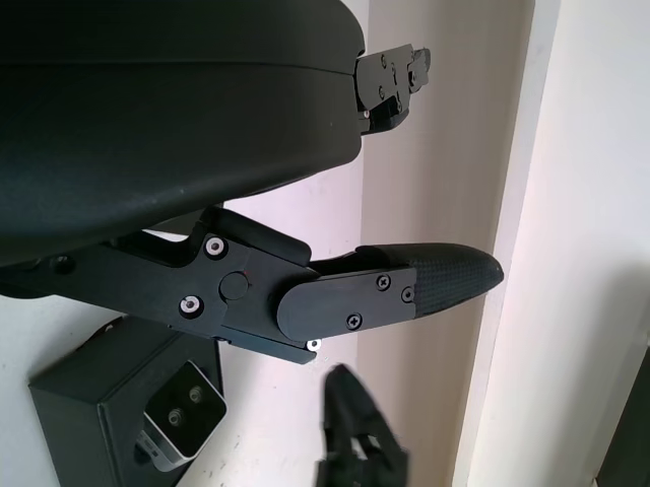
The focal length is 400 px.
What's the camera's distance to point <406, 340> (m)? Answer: 0.583 meters.
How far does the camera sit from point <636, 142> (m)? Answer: 0.428 meters.
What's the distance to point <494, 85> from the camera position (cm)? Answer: 45.1 centimeters.
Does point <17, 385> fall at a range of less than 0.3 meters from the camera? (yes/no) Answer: Yes.
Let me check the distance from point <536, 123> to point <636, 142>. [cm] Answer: 10.7 centimeters.
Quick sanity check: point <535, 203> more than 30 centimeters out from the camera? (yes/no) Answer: Yes.
